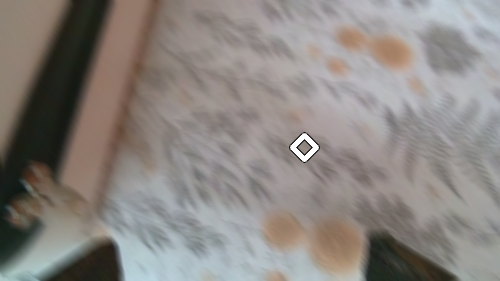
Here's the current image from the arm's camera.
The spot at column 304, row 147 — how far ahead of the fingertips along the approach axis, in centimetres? 18.2 cm
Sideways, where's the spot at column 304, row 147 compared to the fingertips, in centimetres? right: 5.5 cm
